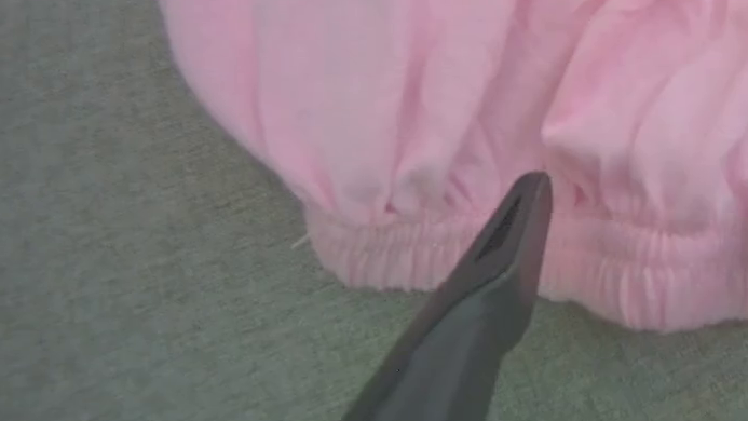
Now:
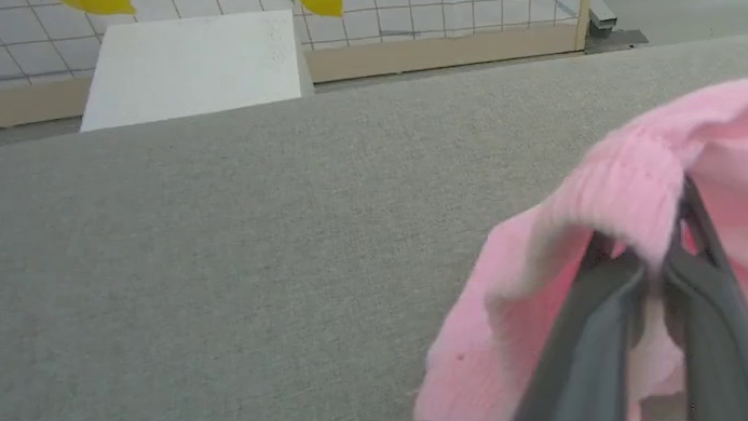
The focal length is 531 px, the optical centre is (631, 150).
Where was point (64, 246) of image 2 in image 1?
out of view
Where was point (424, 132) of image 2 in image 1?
out of view
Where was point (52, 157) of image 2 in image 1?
out of view
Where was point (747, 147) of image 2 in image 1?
moved
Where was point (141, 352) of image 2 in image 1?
out of view
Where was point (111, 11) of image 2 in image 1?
out of view
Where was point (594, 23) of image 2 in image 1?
out of view
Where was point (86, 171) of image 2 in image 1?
out of view
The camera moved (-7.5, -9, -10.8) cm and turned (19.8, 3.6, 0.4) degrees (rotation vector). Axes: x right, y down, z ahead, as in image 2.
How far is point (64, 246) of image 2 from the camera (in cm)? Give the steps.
In image 1: out of view, so can't triangulate
Depth by eye ≈ 25.5 cm
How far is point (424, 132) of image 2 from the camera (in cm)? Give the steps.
In image 1: out of view, so can't triangulate
Depth by eye ≈ 35.4 cm
